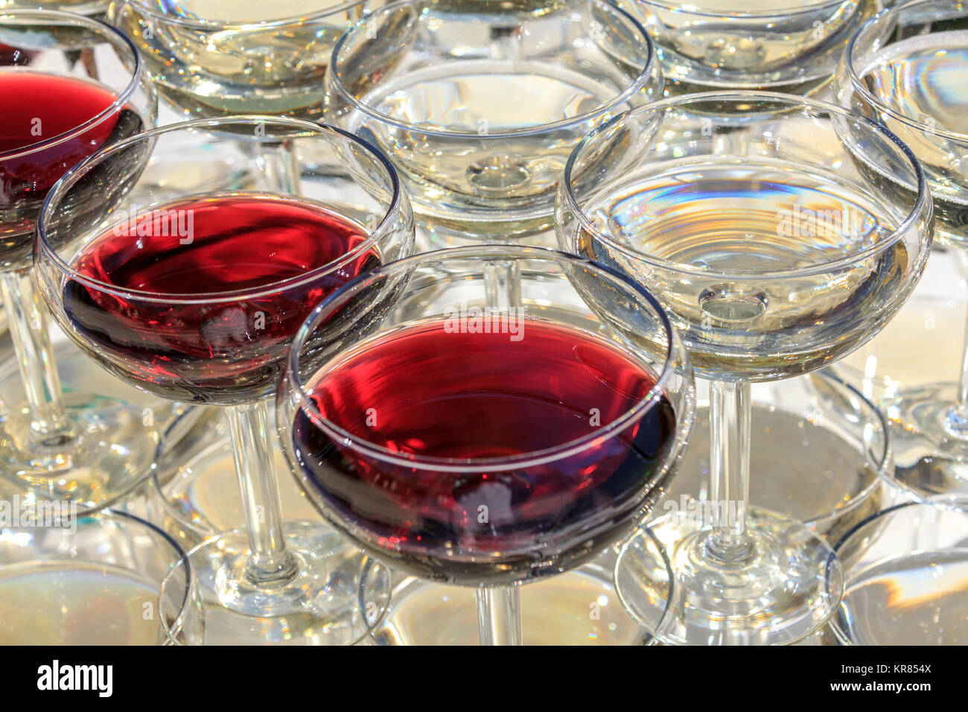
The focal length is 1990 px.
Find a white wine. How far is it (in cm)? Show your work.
Pixel: (758, 256)
Endpoints: (587, 215), (897, 299)
Size in the image = √((897 − 587)² + (299 − 215)²) = 321 px
Actual size ≈ 8.4 cm
Distance = focal length × actual size / size in the image = 1990 × 8.4 / 321 = 52.1 cm
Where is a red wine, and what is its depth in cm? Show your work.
Pixel: (481, 424)
Endpoints: (295, 447), (670, 445)
Size in the image = √((670 − 295)² + (447 − 445)²) = 375 px
Actual size ≈ 8.4 cm
Distance = focal length × actual size / size in the image = 1990 × 8.4 / 375 = 44.6 cm
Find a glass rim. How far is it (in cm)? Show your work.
Pixel: (480, 462)
Endpoints: (286, 363), (686, 363)
Size in the image = 686 − 286 = 400 px
Actual size ≈ 8.9 cm
Distance = focal length × actual size / size in the image = 1990 × 8.9 / 400 = 44.3 cm
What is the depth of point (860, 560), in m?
0.566
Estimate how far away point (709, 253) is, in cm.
51.9
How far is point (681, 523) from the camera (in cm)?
58.9
